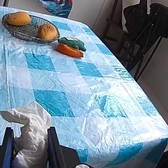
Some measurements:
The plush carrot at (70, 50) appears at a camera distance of 42.0 centimetres.
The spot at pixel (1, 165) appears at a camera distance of 7.2 centimetres.
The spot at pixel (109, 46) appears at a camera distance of 168.5 centimetres.
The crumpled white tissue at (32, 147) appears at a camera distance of 9.7 centimetres.
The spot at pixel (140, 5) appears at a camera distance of 128.7 centimetres.
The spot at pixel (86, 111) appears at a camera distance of 29.6 centimetres.
